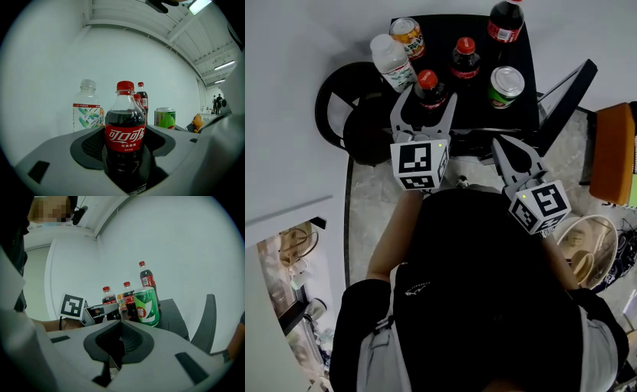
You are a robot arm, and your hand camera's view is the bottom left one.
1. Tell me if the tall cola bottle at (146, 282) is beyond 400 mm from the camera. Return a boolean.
false
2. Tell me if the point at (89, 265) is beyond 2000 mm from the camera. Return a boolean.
false
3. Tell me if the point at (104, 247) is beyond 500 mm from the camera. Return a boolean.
true
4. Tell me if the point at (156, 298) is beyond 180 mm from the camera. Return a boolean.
true
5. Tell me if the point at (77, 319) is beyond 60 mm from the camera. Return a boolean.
true
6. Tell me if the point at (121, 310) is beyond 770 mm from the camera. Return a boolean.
false
